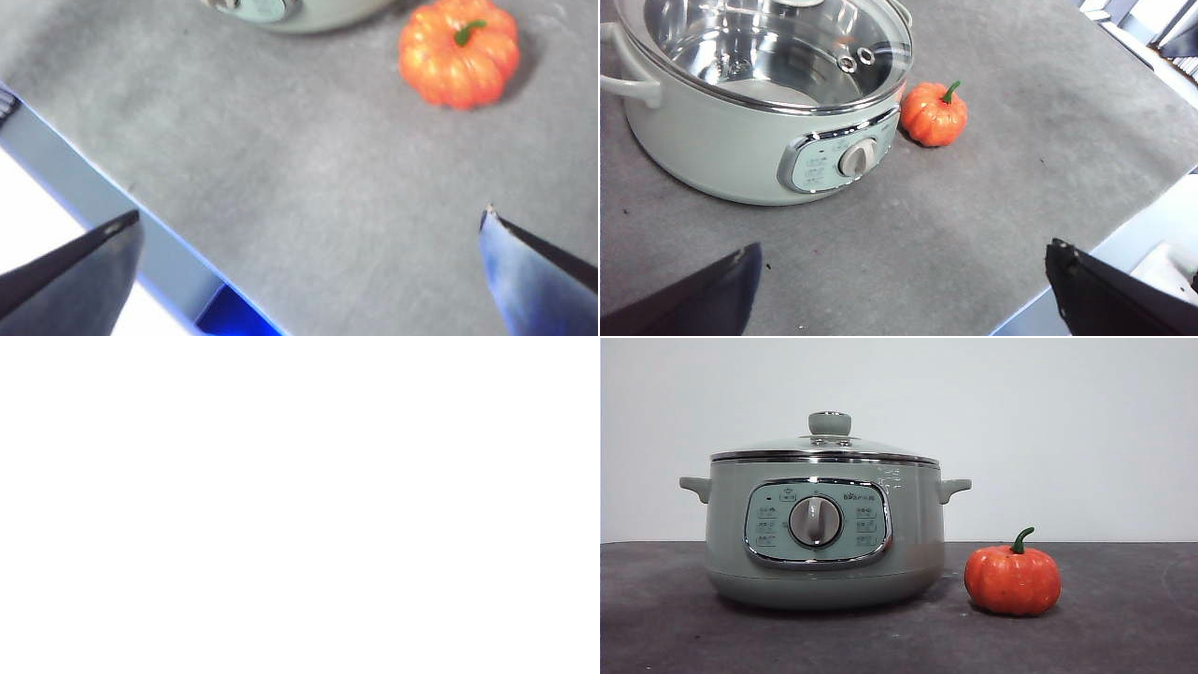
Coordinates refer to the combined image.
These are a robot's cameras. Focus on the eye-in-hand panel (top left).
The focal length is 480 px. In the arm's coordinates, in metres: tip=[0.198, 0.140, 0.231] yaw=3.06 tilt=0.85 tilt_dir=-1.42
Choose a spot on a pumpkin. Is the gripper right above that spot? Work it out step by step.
Pumpkin: pixel (460, 51)
Where the gripper would land: (393, 307)
Gap right in the image ≈ 0.060 m
Gap up in the image ≈ 0.156 m
Image right, in the arm's axes = (cos(yaw), sin(yaw)) = (cos(3.06), sin(3.06)) = (-0.997, 0.082)
Image up, in the arm's axes = (-sin(yaw), cos(yaw)) = (-0.082, -0.997)
Move = gap right × image right + gap up × image up = 0.060 × (-0.997, 0.082) + 0.156 × (-0.082, -0.997) = (-0.073, -0.151) m
New position = tip + move = (0.198, 0.140) + (-0.073, -0.151) = (0.125, -0.011) m
Length of the move = √((-0.073)² + (-0.151)²) = 0.168 m
Lined up (within 0.02 m)? 0.168 ≥ 0.02, so no
